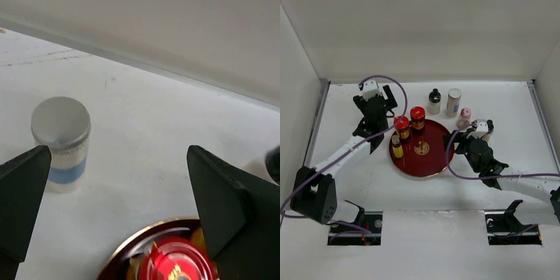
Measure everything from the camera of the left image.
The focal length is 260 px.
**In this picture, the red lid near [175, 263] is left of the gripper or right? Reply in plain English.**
Right!

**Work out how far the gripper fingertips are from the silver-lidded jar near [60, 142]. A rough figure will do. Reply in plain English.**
About 11 cm.

